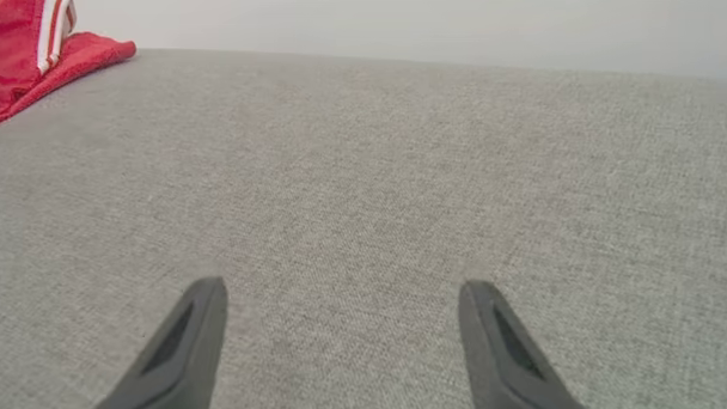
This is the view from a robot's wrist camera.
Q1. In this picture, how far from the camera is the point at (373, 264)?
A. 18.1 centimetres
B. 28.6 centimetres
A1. A

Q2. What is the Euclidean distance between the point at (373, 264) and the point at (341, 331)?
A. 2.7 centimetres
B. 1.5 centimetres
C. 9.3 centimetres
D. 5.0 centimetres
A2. A

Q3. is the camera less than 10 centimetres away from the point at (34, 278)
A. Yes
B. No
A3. B

